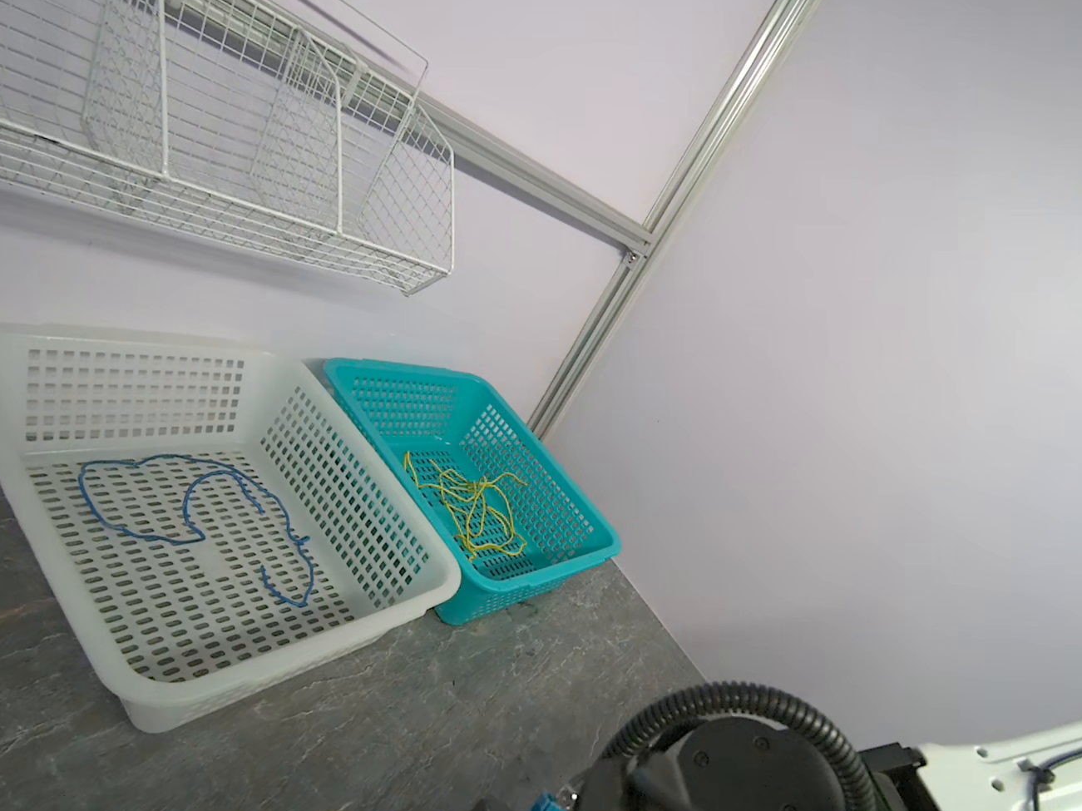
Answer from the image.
**Question:** Would swinging the camera left bring the white basket at pixel (188, 634) closer to the middle of the image?
**Answer:** yes

**Question:** To slide the white basket at pixel (188, 634) away from the centre of the photo, which side of it should I push, left or right?
**Answer:** right

